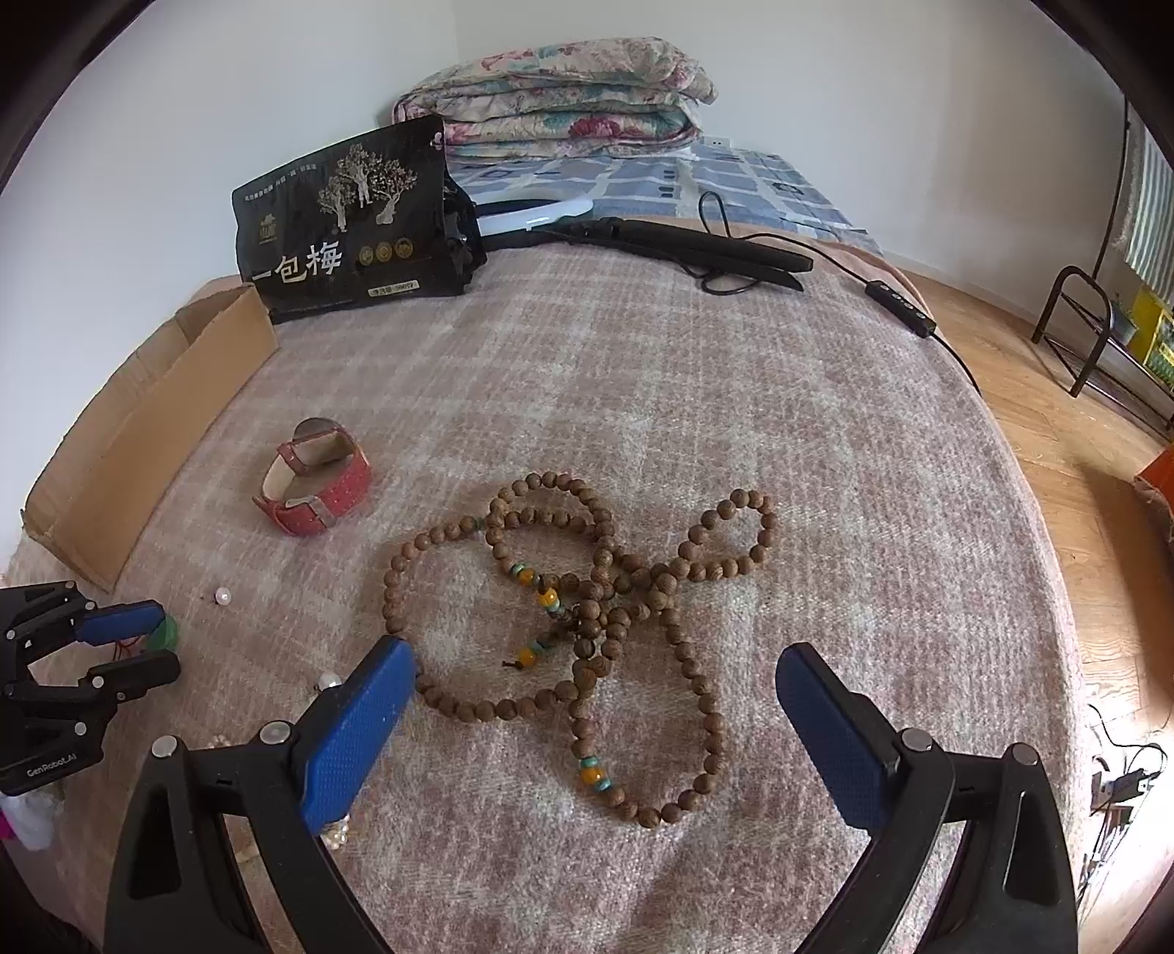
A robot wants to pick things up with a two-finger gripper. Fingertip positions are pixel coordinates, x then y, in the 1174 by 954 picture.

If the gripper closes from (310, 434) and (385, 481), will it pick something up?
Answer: Yes

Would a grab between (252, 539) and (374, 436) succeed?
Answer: Yes

